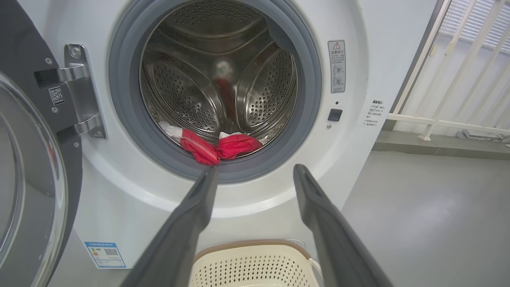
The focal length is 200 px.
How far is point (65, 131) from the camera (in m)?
0.24
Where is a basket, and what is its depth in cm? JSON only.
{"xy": [261, 262], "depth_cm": 47.1}
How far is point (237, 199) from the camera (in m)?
0.41
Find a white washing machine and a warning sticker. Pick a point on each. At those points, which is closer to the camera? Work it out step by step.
White washing machine: pixel (170, 61), depth ≈ 53.3 cm
Warning sticker: pixel (335, 45), depth ≈ 28.6 cm
Depths: 28.6 < 53.3
Closer: warning sticker
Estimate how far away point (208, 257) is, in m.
0.42
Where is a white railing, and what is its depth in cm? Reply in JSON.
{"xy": [459, 100], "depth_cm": 134.6}
